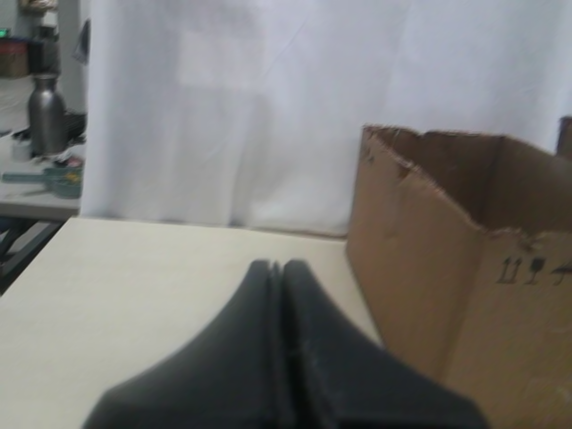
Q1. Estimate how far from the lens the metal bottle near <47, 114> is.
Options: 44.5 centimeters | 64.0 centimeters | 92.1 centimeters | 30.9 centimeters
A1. 92.1 centimeters

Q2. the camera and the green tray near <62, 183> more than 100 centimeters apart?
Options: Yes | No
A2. No

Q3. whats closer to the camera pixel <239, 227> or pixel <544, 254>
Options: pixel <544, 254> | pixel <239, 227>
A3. pixel <544, 254>

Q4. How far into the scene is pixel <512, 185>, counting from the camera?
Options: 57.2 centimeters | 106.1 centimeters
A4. 57.2 centimeters

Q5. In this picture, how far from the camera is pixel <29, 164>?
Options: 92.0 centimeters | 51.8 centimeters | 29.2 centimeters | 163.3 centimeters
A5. 92.0 centimeters

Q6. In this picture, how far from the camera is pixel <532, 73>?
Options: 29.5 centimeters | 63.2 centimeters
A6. 63.2 centimeters

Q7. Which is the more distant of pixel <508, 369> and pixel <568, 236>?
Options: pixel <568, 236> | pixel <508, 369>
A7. pixel <508, 369>

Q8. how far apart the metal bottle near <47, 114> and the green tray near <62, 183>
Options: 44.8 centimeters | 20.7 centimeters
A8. 20.7 centimeters

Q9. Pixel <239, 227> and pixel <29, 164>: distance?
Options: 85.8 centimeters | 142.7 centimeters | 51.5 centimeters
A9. 51.5 centimeters

